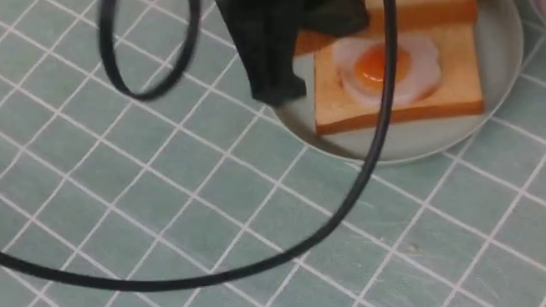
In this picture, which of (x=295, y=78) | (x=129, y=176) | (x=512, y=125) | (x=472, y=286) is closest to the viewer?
(x=295, y=78)

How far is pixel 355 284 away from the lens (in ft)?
1.617

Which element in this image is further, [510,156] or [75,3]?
[75,3]

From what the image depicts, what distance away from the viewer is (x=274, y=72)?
0.388 meters

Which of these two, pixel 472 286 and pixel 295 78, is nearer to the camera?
pixel 295 78

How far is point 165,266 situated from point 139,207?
0.177 feet

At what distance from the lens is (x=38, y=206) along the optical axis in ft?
1.897

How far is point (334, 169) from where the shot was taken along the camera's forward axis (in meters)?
0.539

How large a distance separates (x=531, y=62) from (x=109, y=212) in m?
0.323

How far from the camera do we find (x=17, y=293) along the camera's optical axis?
545 mm

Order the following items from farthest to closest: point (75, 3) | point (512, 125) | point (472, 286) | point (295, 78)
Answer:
point (75, 3) > point (512, 125) > point (472, 286) > point (295, 78)

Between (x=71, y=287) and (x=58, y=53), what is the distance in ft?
0.700

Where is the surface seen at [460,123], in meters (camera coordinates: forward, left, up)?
(0.529, -0.130, 0.021)

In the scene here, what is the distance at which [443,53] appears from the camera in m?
0.539

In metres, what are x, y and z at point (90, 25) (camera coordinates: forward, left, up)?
(0.657, 0.154, 0.108)

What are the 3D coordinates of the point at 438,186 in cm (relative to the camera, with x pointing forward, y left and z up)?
(51.5, -11.3, -2.3)

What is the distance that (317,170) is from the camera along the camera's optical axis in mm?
541

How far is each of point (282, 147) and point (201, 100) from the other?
8.1 centimetres

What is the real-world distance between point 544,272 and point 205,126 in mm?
265

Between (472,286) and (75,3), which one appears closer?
(472,286)

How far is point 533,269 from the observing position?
18.62 inches

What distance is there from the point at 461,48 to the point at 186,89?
21.1cm

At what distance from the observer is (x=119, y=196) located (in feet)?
1.855
